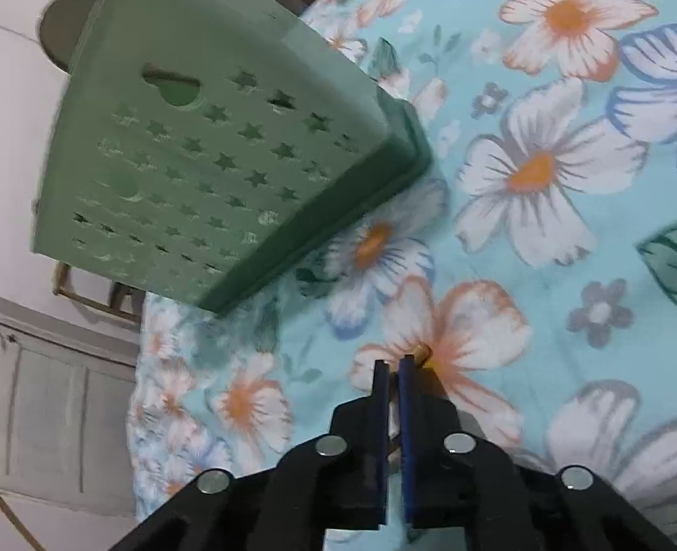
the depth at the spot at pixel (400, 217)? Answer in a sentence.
From the viewpoint of this photo, the spot at pixel (400, 217) is 14.9 centimeters away.

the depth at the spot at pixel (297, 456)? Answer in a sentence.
From the viewpoint of this photo, the spot at pixel (297, 456) is 7.7 centimeters away.

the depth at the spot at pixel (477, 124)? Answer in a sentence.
From the viewpoint of this photo, the spot at pixel (477, 124) is 13.1 centimeters away.

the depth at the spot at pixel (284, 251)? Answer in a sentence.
From the viewpoint of this photo, the spot at pixel (284, 251) is 19.5 centimeters away.

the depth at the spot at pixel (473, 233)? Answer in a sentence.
From the viewpoint of this photo, the spot at pixel (473, 233) is 12.0 centimeters away.

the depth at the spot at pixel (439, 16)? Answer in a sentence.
From the viewpoint of this photo, the spot at pixel (439, 16) is 16.2 centimeters away.

